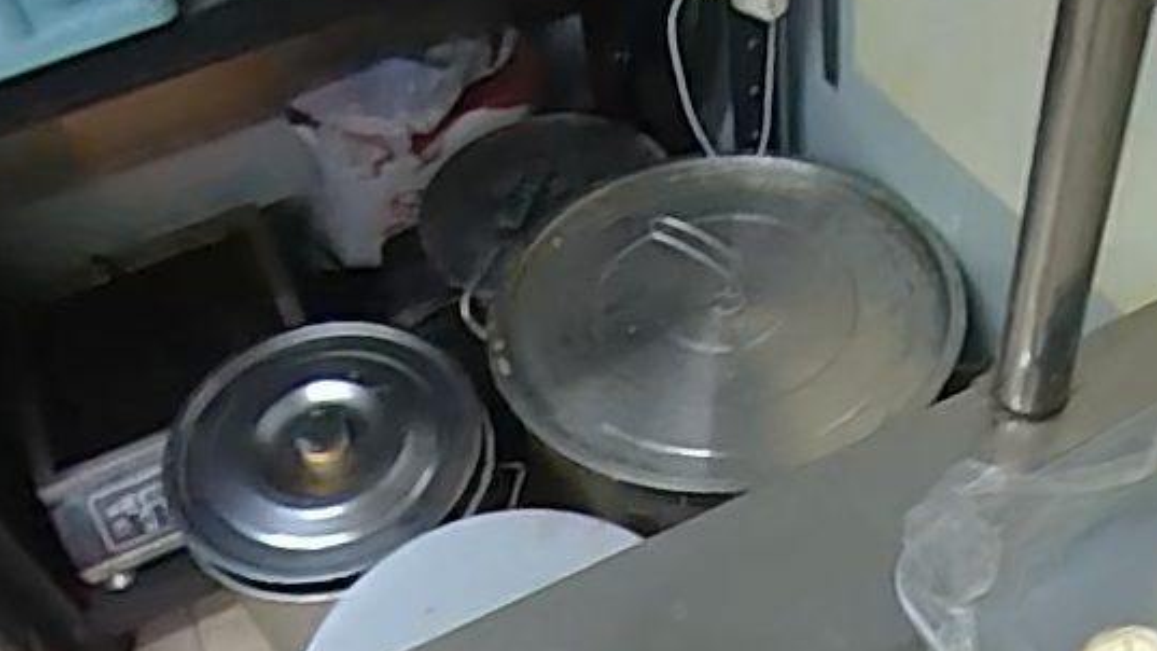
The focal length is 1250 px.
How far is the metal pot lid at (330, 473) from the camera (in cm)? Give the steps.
Opposite edges: (163, 457), (494, 457)
Real size: about 34.3 cm
Size in pixels = 494 - 163 = 331 px
Depth = focal length * real size / size in pixels = 1250 * 34.3 / 331 = 129.5 cm
